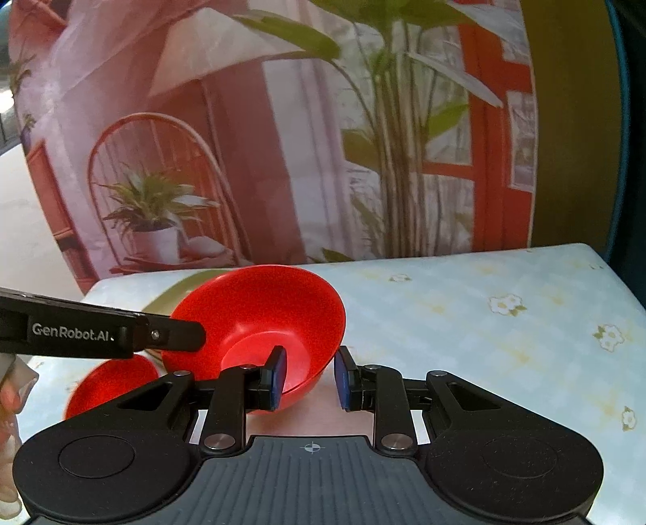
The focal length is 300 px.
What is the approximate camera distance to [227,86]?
38.7 cm

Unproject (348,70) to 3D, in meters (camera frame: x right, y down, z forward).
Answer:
(0.052, -0.294, 0.340)

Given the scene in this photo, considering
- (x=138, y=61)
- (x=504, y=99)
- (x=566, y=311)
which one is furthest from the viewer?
(x=138, y=61)

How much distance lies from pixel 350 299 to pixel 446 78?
33.0cm

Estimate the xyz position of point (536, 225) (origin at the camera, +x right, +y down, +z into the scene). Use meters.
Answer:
(0.365, -0.092, 0.381)

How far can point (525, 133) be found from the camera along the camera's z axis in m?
0.314

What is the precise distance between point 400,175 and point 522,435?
42.0 centimetres

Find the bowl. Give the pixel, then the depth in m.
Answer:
[263,323], 0.214 m

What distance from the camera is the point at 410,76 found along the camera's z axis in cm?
32.2

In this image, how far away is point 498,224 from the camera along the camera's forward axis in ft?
1.312

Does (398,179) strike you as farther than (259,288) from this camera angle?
Yes

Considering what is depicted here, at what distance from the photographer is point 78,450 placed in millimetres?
42

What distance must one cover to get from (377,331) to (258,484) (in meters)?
0.273

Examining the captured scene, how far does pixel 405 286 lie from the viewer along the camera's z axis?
1.182 ft

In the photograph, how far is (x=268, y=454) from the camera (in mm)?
55

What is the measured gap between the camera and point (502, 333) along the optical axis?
25.8cm

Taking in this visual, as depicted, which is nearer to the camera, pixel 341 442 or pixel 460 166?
pixel 341 442

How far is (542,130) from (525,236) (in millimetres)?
174
